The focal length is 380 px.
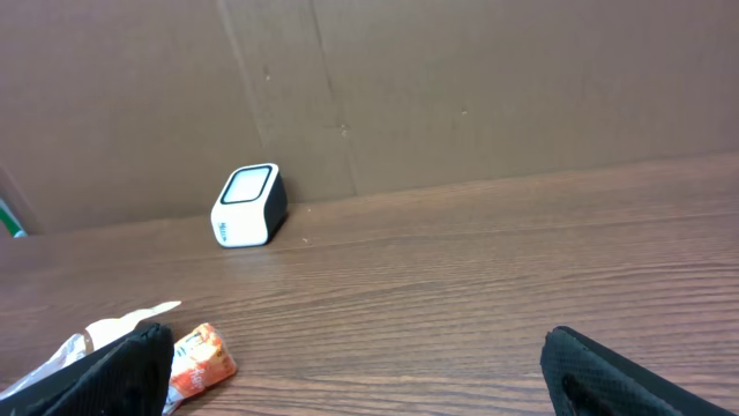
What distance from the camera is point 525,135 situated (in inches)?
22.60

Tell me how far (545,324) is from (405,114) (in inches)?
14.80

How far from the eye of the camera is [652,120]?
20.96 inches

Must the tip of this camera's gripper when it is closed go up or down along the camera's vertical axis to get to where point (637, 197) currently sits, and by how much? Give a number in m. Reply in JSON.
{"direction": "up", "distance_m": 0.047}

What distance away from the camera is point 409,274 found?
426 millimetres

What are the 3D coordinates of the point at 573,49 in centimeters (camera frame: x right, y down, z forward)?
(28.4, -21.6, 50.9)

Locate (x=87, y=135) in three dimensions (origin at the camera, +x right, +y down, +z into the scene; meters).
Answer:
(-0.539, -0.137, 0.717)

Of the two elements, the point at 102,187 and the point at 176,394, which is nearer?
the point at 176,394

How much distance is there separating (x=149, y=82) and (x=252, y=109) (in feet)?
0.617

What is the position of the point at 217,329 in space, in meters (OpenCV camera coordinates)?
(-0.162, 0.134, 0.406)

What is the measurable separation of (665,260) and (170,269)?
61.5cm

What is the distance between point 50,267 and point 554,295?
796 mm

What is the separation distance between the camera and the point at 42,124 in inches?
28.47

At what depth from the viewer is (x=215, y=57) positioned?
0.600 m

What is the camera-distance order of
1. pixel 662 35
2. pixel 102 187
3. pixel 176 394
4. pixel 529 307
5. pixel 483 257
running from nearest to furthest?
pixel 176 394 → pixel 529 307 → pixel 483 257 → pixel 662 35 → pixel 102 187

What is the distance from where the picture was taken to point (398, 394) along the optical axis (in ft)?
0.955

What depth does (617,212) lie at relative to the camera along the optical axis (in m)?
0.452

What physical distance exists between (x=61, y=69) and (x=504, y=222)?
0.787 m

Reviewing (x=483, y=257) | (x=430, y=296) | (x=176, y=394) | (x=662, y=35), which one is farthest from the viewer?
(x=662, y=35)

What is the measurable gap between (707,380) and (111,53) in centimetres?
85.0

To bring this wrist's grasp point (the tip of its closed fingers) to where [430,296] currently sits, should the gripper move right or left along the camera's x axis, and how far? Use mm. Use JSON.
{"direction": "right", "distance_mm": 66}

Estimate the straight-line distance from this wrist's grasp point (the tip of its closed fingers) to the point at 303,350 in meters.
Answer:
0.285

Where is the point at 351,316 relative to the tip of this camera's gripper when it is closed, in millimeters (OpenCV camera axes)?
(-15, 77, 289)

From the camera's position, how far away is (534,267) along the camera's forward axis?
0.393 metres

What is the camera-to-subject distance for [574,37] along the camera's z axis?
0.503 meters

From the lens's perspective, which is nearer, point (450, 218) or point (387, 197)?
point (450, 218)

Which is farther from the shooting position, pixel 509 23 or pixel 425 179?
pixel 425 179
